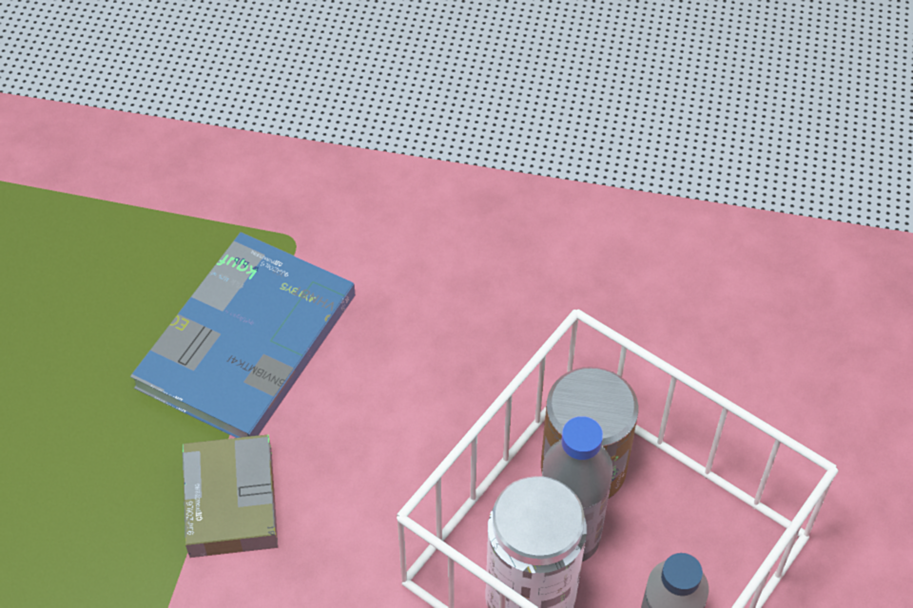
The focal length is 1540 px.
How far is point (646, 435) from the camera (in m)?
1.332
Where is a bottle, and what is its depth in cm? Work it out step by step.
Position in the image: (676, 583)
Edge pixels: (648, 580), (707, 580)
Size in pixels = 707 - 648 = 59 px
True size: about 4.5 cm
Depth = focal length * true size / size in pixels = 1540 * 4.5 / 59 = 117.5 cm
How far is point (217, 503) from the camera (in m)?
1.274
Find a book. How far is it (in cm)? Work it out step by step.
Position in the image: (244, 337)
Edge pixels: (188, 415), (297, 257)
Size in pixels = sqrt((297 - 188)^2 + (415 - 257)^2) = 192 px
True size: about 18.1 cm
Depth = focal length * true size / size in pixels = 1540 * 18.1 / 192 = 145.2 cm
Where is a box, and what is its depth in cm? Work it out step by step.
Position in the image: (229, 496)
Edge pixels: (224, 439), (232, 552)
Size in pixels = sqrt((232 - 224)^2 + (552 - 439)^2) = 113 px
True size: about 9.8 cm
Depth = focal length * true size / size in pixels = 1540 * 9.8 / 113 = 133.6 cm
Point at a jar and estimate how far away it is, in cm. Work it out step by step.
Position in the image: (536, 542)
Edge pixels: (526, 598), (545, 477)
Size in pixels = sqrt((545 - 526)^2 + (598 - 477)^2) = 122 px
True size: about 9.5 cm
Depth = focal length * true size / size in pixels = 1540 * 9.5 / 122 = 119.9 cm
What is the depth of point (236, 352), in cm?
136.4
